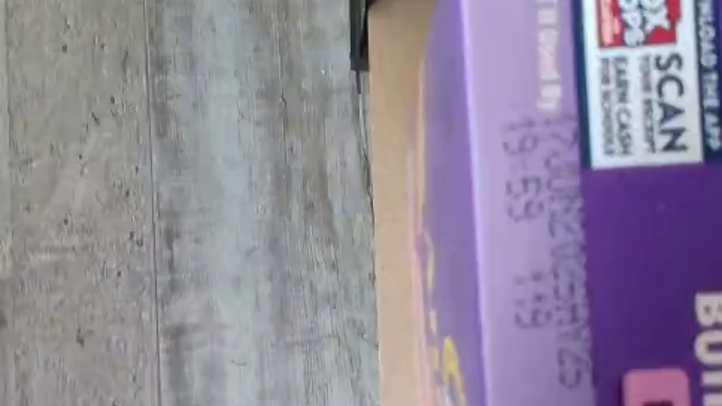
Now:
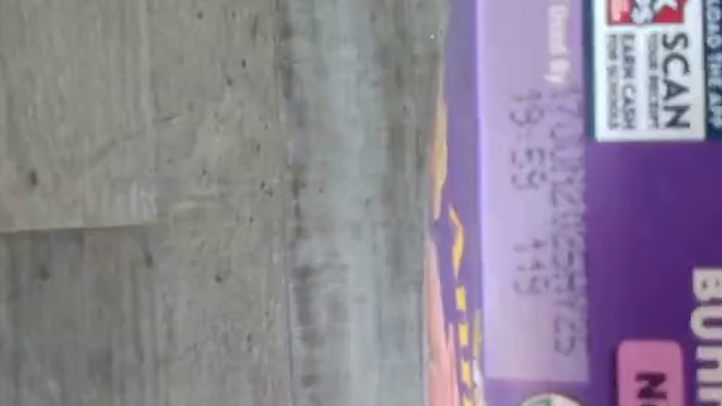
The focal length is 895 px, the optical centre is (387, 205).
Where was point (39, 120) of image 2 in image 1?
out of view
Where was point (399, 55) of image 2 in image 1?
[285, 91]
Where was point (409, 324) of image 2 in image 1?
[295, 390]
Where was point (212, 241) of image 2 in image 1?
[74, 296]
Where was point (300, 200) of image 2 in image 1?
[174, 251]
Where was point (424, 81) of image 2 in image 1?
[313, 119]
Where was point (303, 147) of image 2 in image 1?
[178, 191]
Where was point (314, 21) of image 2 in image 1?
[191, 54]
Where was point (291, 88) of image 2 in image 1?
[165, 127]
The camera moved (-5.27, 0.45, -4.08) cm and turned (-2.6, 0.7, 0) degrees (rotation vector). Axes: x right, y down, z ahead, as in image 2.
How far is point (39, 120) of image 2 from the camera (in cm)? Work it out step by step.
Match in image 1: out of view, so can't triangulate
Estimated depth ≈ 40.5 cm
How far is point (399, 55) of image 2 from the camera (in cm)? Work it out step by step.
Match in image 1: (285, 91)
Lens distortion: small
With the camera's turn undone = (285, 91) rotated by (2.6, -0.7, 0) degrees = (273, 49)
Disparity in x = 273 - 399 = -126 px
Pixels from centre = 273 - 387 = -114 px
Depth = (focal length × move right - pixels from centre × move ahead) / disparity = (895 × (-5.27) - (-114) × (-4.08)) / (-126) = (-4716.65 - 465.12) / (-126) = -5181.77 / (-126) = 41.1 cm
